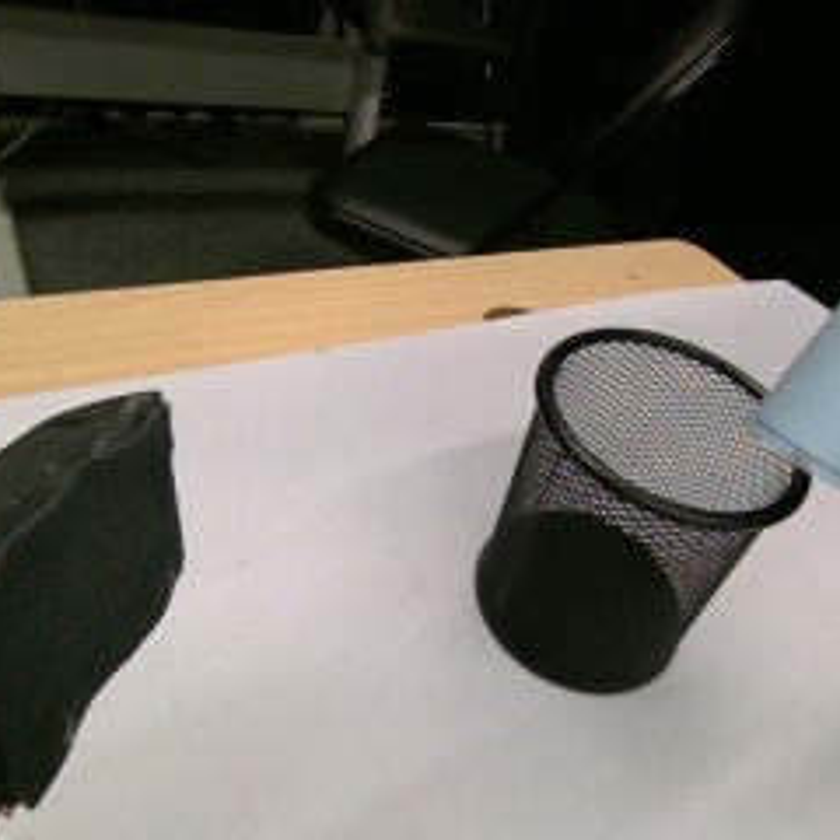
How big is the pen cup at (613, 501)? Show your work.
Actual span ~ 12.7 cm
Endpoints: (500, 642), (725, 364)
Span in the image = sqrt((725 - 500)**2 + (642 - 364)**2) = 358 px
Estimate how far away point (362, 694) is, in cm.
24.7
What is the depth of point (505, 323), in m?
0.440
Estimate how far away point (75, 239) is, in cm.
149.5
